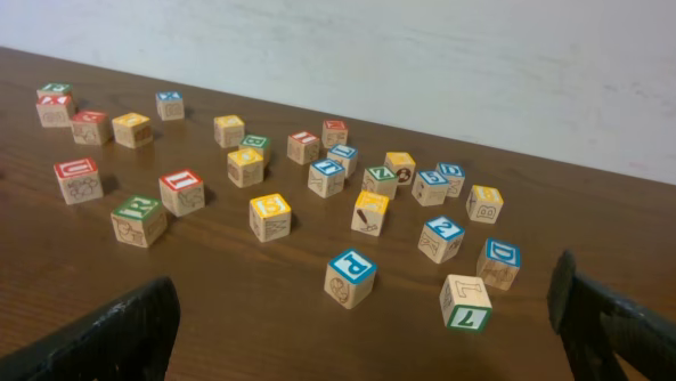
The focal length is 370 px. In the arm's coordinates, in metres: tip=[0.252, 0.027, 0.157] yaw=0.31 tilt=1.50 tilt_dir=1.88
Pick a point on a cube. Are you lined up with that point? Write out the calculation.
Cube: pixel (76, 173)
Spot straight below the gripper: below the picture
Offset right in the picture ≈ -0.253 m
Offset up in the picture ≈ 0.228 m
Picture right, in the arm's axes = (cos(yaw), sin(yaw)) = (cos(0.31), sin(0.31)) = (0.952, 0.305)
Picture up, in the arm's axes = (-sin(yaw), cos(yaw)) = (-0.305, 0.952)
Move = offset right × picture right + offset up × picture up = -0.253 × (0.952, 0.305) + 0.228 × (-0.305, 0.952) = (-0.310, 0.140) m
New position = tip + move = (0.252, 0.027) + (-0.310, 0.140) = (-0.058, 0.167) m
Length of the move = √((-0.310)² + 0.140²) = 0.340 m
Lined up (within 0.02 m)? 0.340 ≥ 0.02, so no
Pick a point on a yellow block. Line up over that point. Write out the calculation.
Yellow block: pixel (371, 202)
Spot straight below the gripper: below the picture
Offset right in the picture ≈ 0.023 m
Offset up in the picture ≈ 0.249 m
Picture right, in the arm's axes = (cos(yaw), sin(yaw)) = (cos(0.31), sin(0.31)) = (0.952, 0.305)
Picture up, in the arm's axes = (-sin(yaw), cos(yaw)) = (-0.305, 0.952)
Move = offset right × picture right + offset up × picture up = 0.023 × (0.952, 0.305) + 0.249 × (-0.305, 0.952) = (-0.054, 0.244) m
New position = tip + move = (0.252, 0.027) + (-0.054, 0.244) = (0.198, 0.271) m
Length of the move = √((-0.054)² + 0.244²) = 0.250 m
Lined up before the move (within 0.02 m)? 0.250 ≥ 0.02, so no
